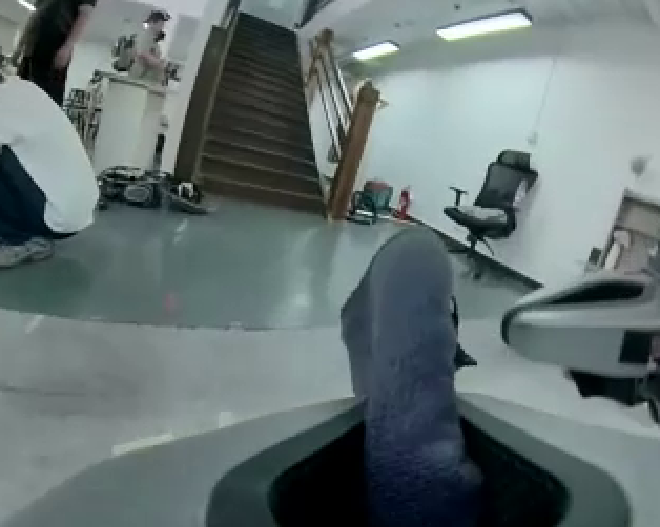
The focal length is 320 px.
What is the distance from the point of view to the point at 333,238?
2.473 meters

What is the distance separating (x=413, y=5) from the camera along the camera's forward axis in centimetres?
271.9

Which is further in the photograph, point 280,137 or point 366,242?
point 280,137

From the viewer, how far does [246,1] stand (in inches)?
208.57

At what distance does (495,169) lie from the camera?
2.645 m

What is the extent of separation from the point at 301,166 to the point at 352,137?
0.775 m

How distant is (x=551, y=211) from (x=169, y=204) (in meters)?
2.918

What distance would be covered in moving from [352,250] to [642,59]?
279.2cm

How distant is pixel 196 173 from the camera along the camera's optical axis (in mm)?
2694

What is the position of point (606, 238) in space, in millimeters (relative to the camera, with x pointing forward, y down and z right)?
(1764, -161, 2016)

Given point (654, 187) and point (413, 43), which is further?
point (413, 43)

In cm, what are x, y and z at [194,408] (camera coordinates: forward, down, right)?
(76.2, 35.1, -34.2)

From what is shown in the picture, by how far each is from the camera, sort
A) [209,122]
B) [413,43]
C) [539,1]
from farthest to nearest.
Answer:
[413,43] → [209,122] → [539,1]

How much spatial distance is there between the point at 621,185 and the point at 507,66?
73.23 inches

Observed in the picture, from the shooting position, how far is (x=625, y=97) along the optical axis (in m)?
1.565

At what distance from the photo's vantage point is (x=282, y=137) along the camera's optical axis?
138.17 inches

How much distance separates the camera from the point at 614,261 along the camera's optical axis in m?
1.663

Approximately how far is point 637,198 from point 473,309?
1.464 metres

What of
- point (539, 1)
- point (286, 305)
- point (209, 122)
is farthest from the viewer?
point (209, 122)

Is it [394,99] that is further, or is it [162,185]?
[394,99]

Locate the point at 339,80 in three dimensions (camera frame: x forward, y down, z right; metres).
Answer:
(3.462, -2.157, 0.029)

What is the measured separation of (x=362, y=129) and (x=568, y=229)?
6.714ft

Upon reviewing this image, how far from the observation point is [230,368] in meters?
0.939
